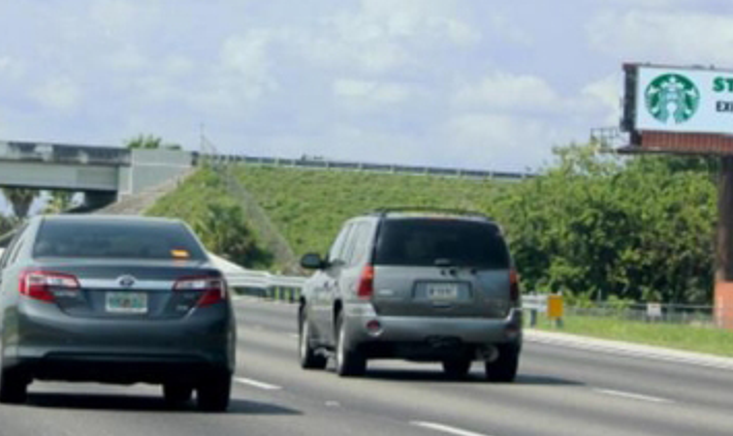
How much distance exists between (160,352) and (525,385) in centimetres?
846

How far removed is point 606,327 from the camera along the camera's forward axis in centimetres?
5599

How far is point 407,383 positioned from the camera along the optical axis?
26.9 m

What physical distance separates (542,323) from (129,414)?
3847cm

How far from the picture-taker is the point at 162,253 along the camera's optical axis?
796 inches

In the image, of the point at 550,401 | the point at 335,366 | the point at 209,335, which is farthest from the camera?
the point at 335,366

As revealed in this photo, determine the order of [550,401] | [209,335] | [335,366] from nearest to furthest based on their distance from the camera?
[209,335] → [550,401] → [335,366]

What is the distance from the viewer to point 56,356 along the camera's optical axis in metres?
19.5

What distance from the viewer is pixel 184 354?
19.6 meters

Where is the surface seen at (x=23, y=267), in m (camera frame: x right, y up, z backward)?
(-2.73, -0.39, -19.77)

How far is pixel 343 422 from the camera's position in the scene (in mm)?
19641

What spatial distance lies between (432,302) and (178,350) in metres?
7.34

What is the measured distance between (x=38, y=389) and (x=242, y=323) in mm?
24943

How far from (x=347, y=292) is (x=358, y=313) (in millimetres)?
357

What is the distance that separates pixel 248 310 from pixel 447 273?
31827 mm

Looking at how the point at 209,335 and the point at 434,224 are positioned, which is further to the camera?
the point at 434,224

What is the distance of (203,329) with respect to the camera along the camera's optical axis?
1966 centimetres

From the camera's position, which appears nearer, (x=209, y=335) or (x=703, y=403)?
(x=209, y=335)

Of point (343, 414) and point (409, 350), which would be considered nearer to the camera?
point (343, 414)

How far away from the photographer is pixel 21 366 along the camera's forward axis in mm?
19645

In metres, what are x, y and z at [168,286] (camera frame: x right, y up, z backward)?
(-1.57, -0.54, -19.66)

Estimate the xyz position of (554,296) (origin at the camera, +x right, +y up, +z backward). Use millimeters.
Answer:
(4053, -1693, -53487)

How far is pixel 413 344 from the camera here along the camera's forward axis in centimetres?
2654
